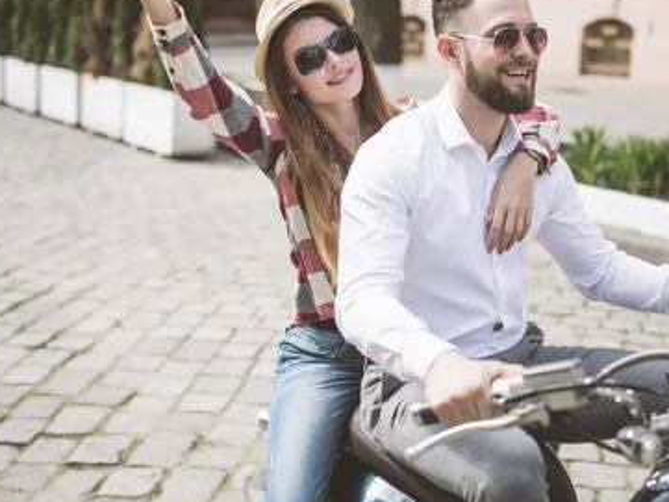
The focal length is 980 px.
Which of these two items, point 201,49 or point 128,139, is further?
point 128,139

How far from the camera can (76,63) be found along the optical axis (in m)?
12.5

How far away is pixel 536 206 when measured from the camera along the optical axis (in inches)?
96.5

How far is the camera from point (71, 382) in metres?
4.54

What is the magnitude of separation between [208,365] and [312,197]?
226 centimetres

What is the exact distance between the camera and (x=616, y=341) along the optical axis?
4.96 meters

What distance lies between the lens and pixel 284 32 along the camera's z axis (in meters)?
2.77

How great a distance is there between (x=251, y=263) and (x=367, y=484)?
424 cm

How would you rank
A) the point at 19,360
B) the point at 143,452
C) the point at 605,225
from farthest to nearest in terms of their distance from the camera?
the point at 605,225, the point at 19,360, the point at 143,452

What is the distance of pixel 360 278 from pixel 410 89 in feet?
44.7

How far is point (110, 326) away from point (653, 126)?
8089 mm

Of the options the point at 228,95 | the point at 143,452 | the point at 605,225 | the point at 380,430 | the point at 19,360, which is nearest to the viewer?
the point at 380,430

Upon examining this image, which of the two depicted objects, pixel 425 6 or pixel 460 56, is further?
pixel 425 6

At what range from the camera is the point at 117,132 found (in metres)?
11.5

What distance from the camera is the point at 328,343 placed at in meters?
2.60

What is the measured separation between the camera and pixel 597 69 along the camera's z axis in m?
16.2

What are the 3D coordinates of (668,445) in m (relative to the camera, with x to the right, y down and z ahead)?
(0.60, 0.35, 1.75)

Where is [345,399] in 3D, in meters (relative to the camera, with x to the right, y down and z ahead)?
(0.03, 0.37, 2.46)

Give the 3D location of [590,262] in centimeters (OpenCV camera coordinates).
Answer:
(67, 3, 254)

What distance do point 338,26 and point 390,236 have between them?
36.3 inches

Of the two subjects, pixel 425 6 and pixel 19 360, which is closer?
pixel 19 360

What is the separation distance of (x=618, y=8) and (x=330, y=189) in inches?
550

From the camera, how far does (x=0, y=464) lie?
3785mm
